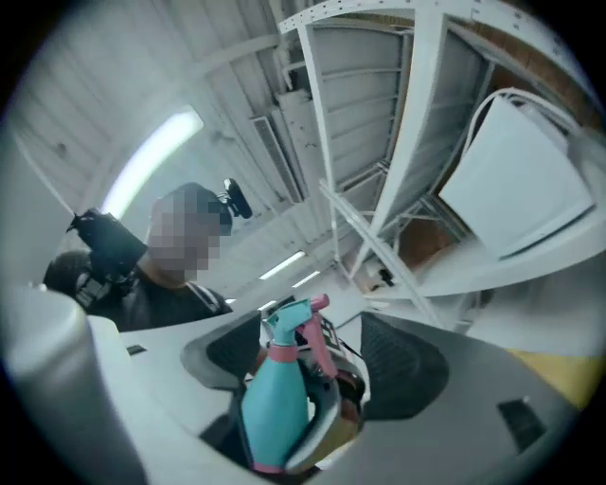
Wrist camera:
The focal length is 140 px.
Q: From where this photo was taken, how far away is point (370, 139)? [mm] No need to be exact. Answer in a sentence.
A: The z-distance from the camera to point (370, 139) is 784 mm.
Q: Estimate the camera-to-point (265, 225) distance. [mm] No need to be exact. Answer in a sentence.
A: Point (265, 225) is at a depth of 2275 mm.
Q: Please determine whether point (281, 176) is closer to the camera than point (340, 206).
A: No
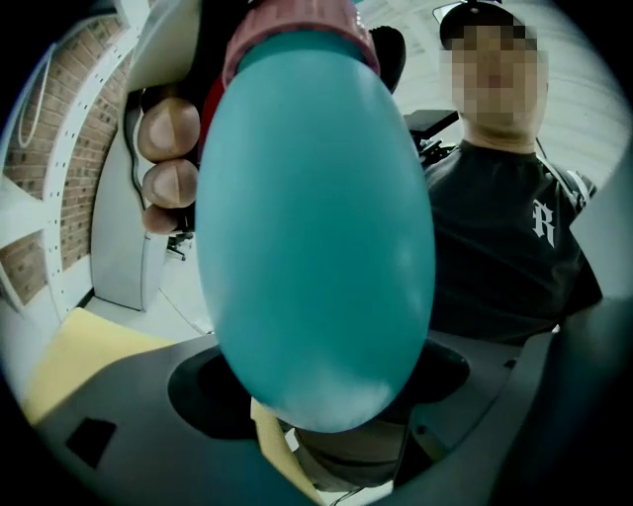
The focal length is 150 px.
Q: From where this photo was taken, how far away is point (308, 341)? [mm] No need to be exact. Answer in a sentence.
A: The z-distance from the camera to point (308, 341) is 51 mm.
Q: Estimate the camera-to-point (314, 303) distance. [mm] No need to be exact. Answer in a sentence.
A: Point (314, 303) is at a depth of 49 mm.
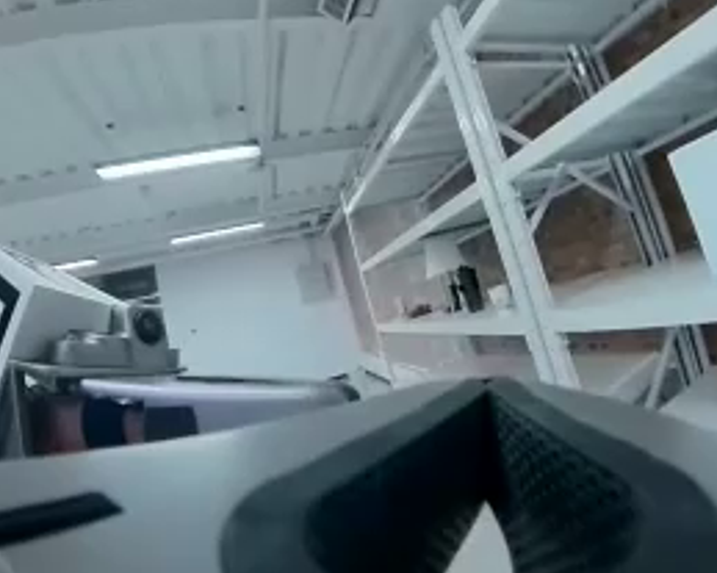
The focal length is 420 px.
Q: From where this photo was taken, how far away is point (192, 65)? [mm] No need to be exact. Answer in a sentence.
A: The z-distance from the camera to point (192, 65) is 2522 mm.
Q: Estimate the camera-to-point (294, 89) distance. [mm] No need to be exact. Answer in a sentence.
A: Point (294, 89) is at a depth of 3126 mm.
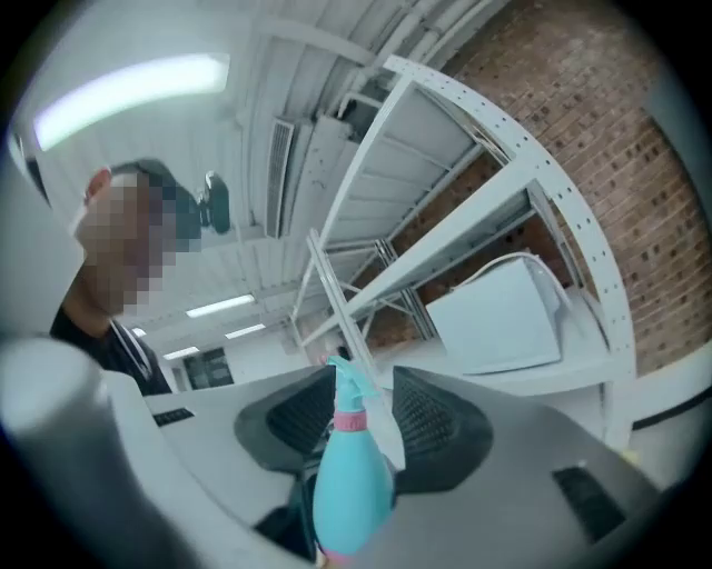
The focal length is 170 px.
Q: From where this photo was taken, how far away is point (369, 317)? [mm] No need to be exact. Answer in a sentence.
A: The z-distance from the camera to point (369, 317) is 1014 mm.
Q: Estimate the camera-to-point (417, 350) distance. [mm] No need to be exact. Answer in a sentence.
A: Point (417, 350) is at a depth of 1018 mm.
